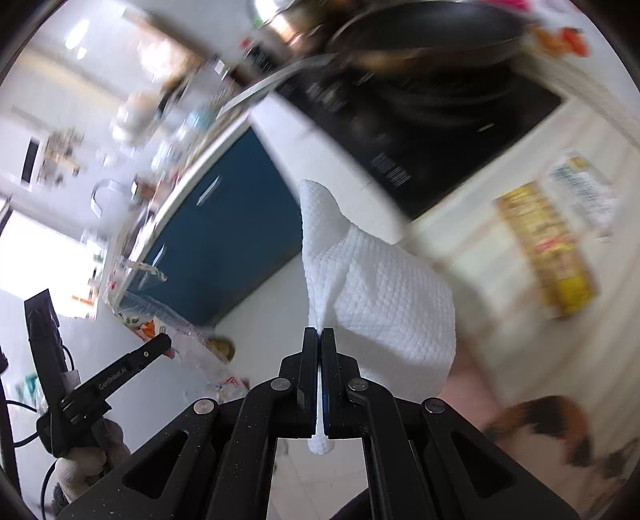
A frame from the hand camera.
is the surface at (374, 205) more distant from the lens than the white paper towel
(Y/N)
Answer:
Y
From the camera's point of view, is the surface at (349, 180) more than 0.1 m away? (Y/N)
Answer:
Y
